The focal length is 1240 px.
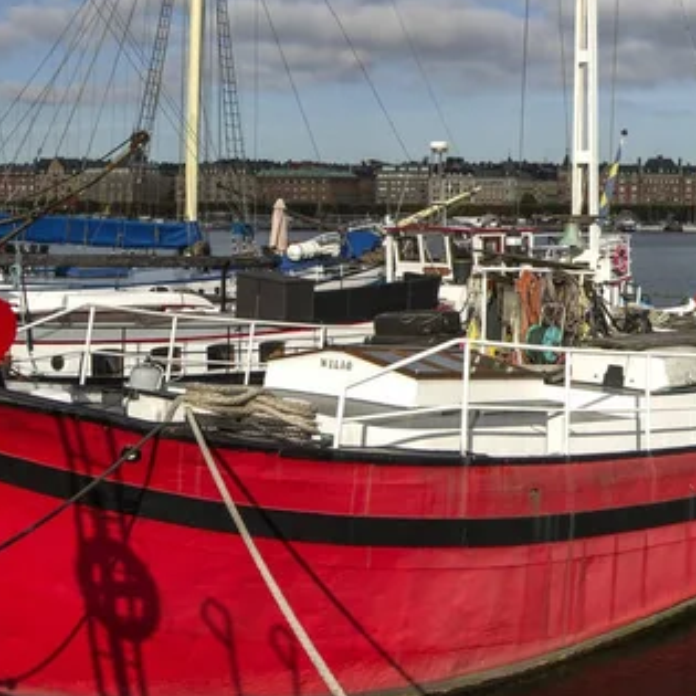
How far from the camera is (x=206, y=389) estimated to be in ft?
39.2

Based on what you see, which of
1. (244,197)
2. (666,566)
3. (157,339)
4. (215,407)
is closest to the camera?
(215,407)

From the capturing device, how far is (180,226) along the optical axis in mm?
39002

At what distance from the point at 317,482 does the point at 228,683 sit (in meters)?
2.17

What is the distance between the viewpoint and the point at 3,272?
3856 cm

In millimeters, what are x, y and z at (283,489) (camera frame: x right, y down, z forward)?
(-584, 1307, 11684)

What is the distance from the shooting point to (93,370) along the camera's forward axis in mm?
23493

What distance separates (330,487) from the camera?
38.9ft

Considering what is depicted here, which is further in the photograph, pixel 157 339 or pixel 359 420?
pixel 157 339

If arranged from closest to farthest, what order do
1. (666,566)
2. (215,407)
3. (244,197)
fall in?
(215,407) → (666,566) → (244,197)

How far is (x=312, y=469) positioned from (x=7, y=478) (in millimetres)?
2742

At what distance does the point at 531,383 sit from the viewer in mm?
15699

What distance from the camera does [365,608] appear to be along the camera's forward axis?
12356mm

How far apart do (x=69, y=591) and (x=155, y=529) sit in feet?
3.49

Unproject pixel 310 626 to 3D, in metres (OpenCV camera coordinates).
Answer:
(-0.35, 2.67, 12.14)

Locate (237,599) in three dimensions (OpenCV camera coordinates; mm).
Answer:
(-1022, 2356, 11911)

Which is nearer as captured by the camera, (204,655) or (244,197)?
(204,655)

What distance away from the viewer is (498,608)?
1322 centimetres

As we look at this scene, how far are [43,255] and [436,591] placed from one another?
2513cm

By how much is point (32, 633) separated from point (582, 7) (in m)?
14.4

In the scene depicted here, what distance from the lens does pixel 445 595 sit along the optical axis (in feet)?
41.9

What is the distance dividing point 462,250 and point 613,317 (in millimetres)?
12542

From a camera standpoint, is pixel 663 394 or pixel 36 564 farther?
pixel 663 394
